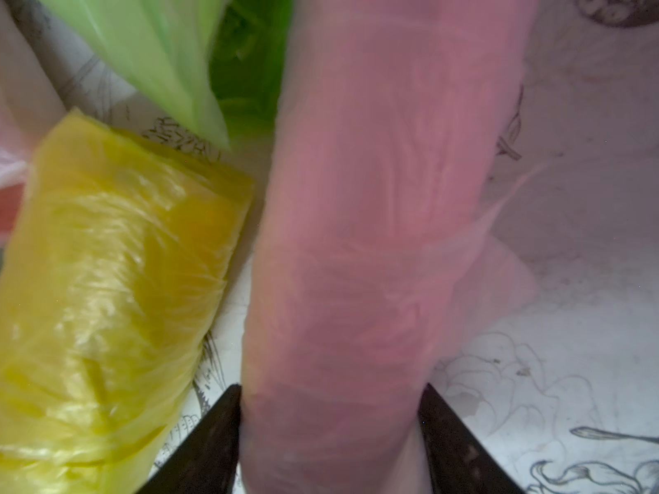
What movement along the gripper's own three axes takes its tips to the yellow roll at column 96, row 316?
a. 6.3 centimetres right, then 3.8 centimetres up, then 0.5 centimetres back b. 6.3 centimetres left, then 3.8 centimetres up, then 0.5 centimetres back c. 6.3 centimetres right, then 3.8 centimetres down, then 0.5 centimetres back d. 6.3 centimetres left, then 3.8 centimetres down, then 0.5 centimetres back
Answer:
b.
